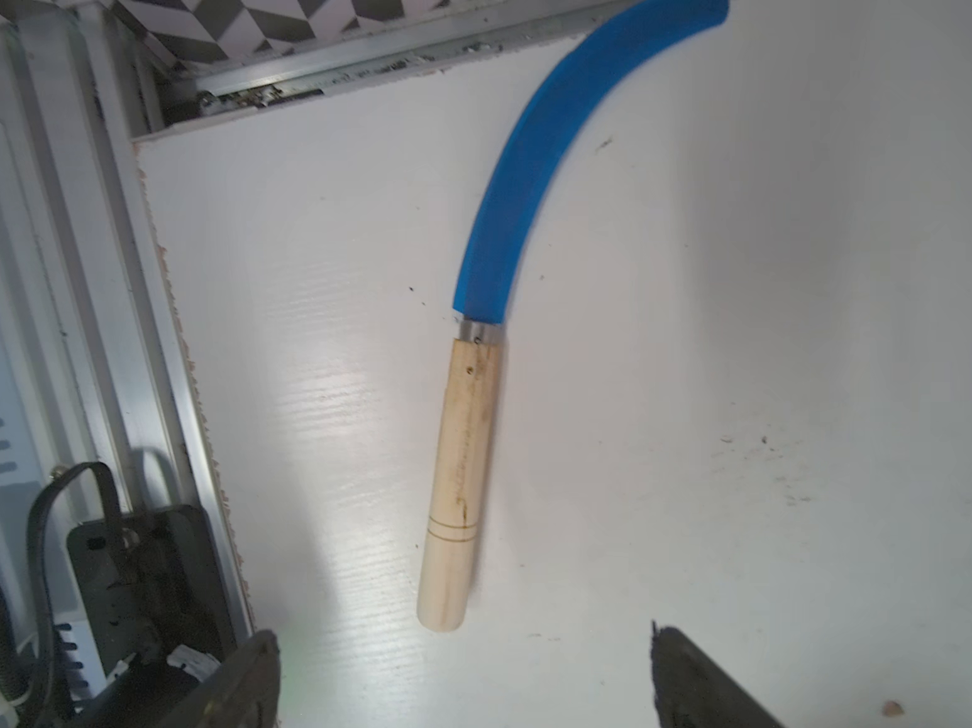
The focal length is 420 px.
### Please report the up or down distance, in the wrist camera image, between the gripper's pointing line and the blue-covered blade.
Offset is 5.5 inches up.

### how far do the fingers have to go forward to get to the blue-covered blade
It's 6.6 inches.

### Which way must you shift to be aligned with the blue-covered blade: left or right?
Confirmed: right.

